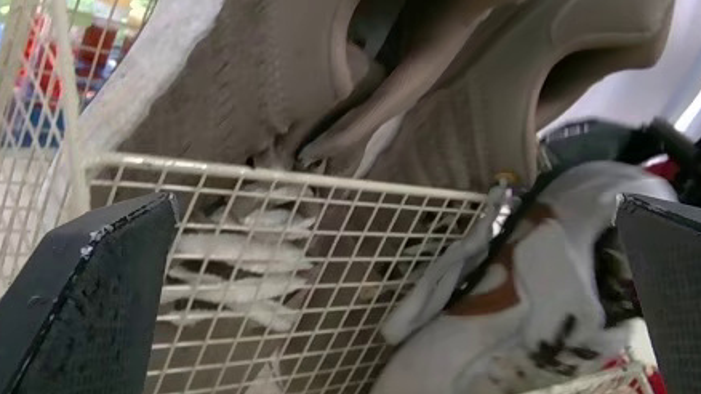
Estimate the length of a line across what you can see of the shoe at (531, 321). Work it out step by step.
Physical size ≈ 5.2 cm
Endpoints: (482, 276), (587, 372)
Size in the image = √((587 - 482)² + (372 - 276)²) = 142 px
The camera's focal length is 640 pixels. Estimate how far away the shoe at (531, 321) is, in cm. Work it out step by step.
Distance = focal length × physical size / size in the image = 640 × 5.2 / 142 = 23.4 cm
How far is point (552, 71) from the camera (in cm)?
26.3
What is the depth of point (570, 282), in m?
0.228
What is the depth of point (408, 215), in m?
0.245
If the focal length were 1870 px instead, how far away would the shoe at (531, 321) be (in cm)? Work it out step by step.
Distance = focal length × physical size / size in the image = 1870 × 5.2 / 142 = 68.5 cm
